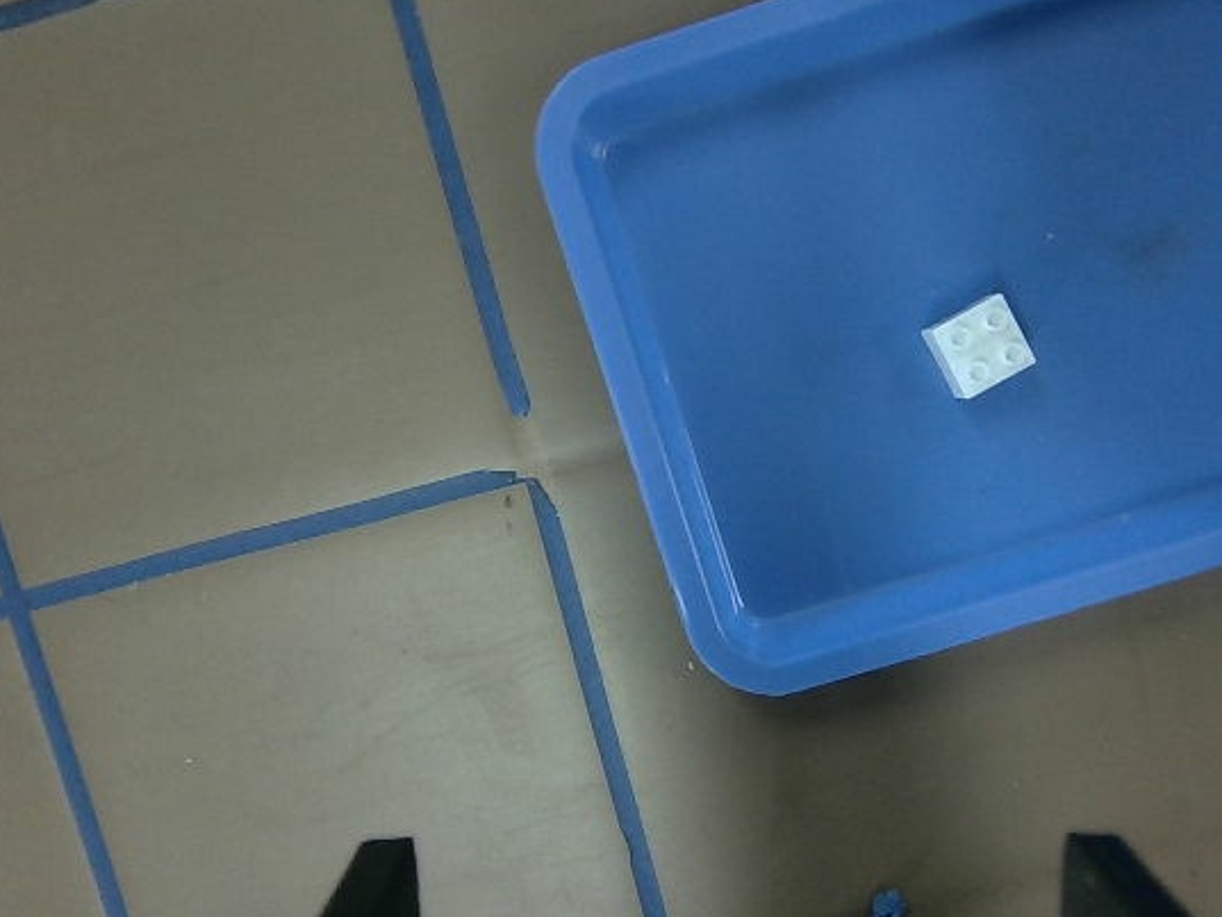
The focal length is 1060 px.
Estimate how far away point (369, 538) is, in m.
0.463
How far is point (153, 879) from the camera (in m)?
0.481
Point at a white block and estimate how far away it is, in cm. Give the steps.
Pixel: (979, 349)
Edges: (940, 366), (1018, 328)
Size in pixels = √((1018 - 940)² + (366 - 328)²) = 87 px
Real size ≈ 3.5 cm
Depth = focal length · real size / size in pixels = 1060 · 3.5 / 87 = 42.6 cm
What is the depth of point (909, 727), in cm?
47.0
